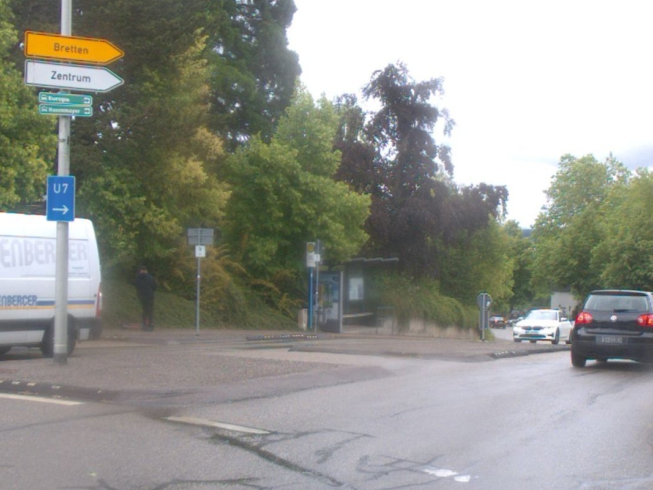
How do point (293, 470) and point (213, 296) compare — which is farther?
point (213, 296)

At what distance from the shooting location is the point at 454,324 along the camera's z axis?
52.2 metres

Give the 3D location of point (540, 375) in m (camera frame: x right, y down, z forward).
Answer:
(3.55, 2.05, 16.33)

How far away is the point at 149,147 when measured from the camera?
107 feet

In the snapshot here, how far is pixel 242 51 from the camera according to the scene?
45.6m

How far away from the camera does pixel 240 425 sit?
9.72 m

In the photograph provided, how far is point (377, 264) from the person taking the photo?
1836 inches

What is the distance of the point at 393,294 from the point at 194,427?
35.8 m

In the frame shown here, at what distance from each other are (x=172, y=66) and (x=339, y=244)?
946 centimetres

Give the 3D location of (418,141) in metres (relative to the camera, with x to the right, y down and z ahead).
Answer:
(4.47, -4.81, 48.25)

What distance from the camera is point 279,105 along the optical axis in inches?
1916

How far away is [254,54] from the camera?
46312 millimetres

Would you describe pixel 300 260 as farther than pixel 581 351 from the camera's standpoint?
Yes

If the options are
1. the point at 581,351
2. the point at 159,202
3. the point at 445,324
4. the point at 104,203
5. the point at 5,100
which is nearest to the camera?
the point at 581,351

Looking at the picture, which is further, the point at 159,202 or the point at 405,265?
the point at 405,265

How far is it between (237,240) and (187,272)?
6.32 meters

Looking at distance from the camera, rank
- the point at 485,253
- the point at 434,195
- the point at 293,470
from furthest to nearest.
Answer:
the point at 485,253, the point at 434,195, the point at 293,470

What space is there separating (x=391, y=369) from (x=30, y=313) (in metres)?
6.22

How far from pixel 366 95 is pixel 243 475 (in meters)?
41.6

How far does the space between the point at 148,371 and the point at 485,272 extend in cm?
4373

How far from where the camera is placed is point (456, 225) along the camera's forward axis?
4634 centimetres

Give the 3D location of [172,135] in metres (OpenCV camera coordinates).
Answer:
(-4.79, -3.24, 30.80)

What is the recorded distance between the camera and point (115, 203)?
30.3 m
